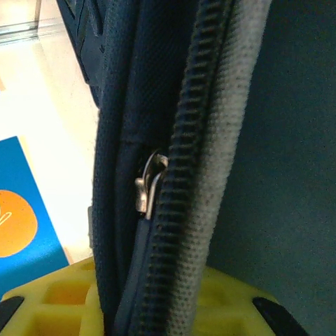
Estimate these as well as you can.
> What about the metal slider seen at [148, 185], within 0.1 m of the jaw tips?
Yep.
